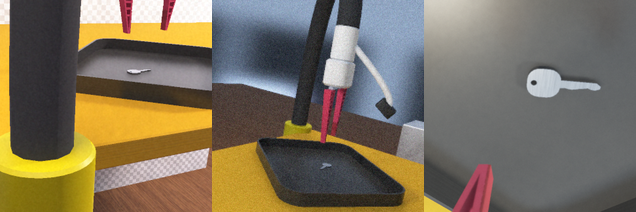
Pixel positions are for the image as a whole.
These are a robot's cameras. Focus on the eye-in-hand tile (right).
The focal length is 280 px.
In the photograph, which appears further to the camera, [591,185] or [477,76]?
[591,185]

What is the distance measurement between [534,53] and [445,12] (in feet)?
0.174

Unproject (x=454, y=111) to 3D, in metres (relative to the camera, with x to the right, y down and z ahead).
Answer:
(-0.052, 0.004, 0.197)

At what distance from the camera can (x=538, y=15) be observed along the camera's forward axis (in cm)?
15.4

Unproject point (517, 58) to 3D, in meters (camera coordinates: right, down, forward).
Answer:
(-0.007, -0.029, 0.170)

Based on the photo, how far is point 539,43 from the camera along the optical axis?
164mm

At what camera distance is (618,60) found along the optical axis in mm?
169

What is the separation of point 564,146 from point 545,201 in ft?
0.239

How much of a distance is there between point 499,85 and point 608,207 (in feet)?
0.534

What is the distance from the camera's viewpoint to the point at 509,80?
180mm

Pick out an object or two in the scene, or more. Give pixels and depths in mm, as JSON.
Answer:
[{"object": "tray", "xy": [525, 132], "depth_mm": 208}, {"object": "key", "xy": [553, 82], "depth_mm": 176}]

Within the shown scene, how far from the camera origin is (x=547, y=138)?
21.1 centimetres

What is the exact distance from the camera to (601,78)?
0.177 m

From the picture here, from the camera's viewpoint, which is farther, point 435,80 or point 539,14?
point 435,80

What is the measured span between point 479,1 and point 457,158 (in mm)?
126

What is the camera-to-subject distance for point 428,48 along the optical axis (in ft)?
0.552

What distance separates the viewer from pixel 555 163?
22.7 centimetres
